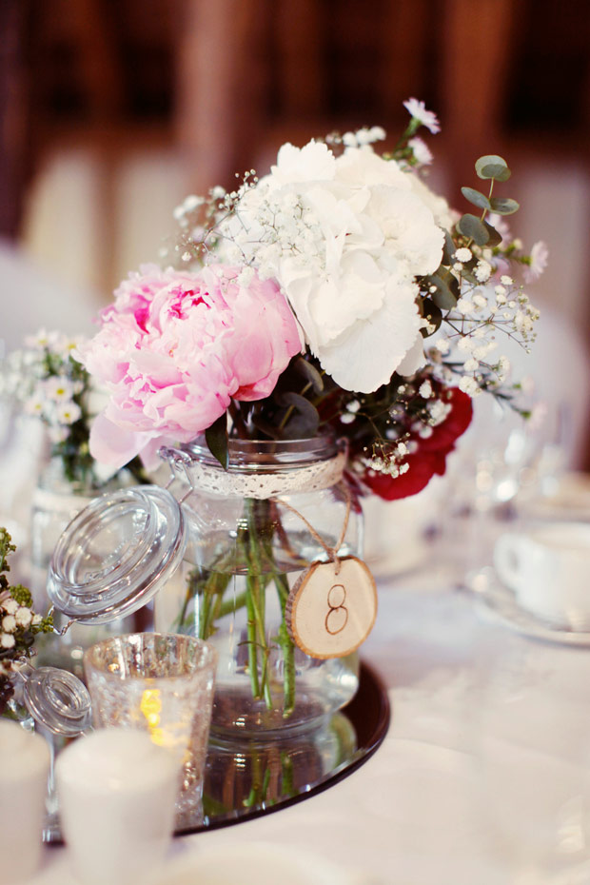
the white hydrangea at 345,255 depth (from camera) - 66.2 cm.
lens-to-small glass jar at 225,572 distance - 71.8 cm.
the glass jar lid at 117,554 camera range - 71.0 cm.
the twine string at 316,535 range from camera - 72.1 cm.
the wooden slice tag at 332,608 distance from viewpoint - 71.5 cm.
